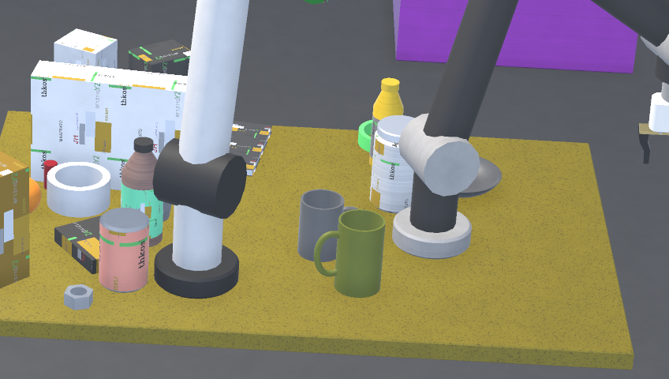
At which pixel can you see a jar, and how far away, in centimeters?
(390,167), 368.9 centimeters

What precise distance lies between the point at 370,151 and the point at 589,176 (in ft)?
1.228

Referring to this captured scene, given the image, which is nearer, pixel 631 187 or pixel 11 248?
pixel 11 248

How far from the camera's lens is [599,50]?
605.5cm

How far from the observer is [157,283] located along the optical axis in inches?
136.80

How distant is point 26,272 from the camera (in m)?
3.471

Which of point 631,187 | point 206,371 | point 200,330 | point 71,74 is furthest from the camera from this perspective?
point 631,187

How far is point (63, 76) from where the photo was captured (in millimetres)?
3668

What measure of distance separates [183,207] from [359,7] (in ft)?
9.925

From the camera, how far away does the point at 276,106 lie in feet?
18.972

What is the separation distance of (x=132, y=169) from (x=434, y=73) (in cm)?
256.4

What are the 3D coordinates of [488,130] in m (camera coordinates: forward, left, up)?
(5.732, -0.385, 0.147)

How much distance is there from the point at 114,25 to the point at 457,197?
8.902 feet

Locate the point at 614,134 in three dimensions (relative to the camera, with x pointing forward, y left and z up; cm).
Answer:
(575.6, -70.0, 13.7)

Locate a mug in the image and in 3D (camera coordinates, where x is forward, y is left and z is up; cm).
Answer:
(356, 253), at (344.8, -3.3, -9.5)

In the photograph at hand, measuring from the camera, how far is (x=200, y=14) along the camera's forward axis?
3.324 meters

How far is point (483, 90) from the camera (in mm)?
3521

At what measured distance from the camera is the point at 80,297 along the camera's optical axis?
339.4 cm

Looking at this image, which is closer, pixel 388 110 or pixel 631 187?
pixel 388 110
